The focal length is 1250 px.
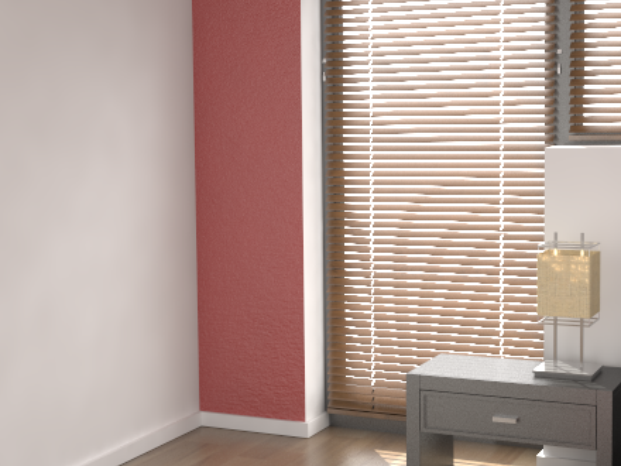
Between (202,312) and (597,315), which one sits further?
(202,312)

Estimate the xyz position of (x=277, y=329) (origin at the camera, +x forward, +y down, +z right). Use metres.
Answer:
(5.23, 0.40, -0.14)

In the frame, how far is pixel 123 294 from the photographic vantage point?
4815mm

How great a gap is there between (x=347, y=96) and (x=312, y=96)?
0.15 metres

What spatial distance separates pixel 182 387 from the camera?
5276 mm

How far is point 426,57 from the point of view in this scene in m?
5.08

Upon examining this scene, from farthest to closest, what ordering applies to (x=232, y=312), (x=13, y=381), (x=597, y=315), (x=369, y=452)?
1. (x=232, y=312)
2. (x=369, y=452)
3. (x=597, y=315)
4. (x=13, y=381)

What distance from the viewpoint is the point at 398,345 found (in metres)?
5.21

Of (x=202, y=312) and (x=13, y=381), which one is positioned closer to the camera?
(x=13, y=381)

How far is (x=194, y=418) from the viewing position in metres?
5.33

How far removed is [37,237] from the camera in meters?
4.28

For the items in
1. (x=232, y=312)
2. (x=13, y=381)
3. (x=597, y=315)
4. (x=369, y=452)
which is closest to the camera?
(x=13, y=381)

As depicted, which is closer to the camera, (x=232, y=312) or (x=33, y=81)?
(x=33, y=81)

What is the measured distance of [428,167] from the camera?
5089mm

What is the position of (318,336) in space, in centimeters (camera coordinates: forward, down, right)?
(532, 44, 3)

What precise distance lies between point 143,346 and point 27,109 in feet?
3.93

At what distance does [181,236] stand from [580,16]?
1811 mm

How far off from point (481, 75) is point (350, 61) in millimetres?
556

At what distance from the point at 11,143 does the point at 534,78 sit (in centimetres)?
206

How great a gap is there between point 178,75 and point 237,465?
1.61m

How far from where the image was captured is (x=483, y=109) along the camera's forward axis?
16.4 ft

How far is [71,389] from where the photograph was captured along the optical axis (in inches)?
177

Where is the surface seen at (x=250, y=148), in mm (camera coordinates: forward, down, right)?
(5205, -350, -251)
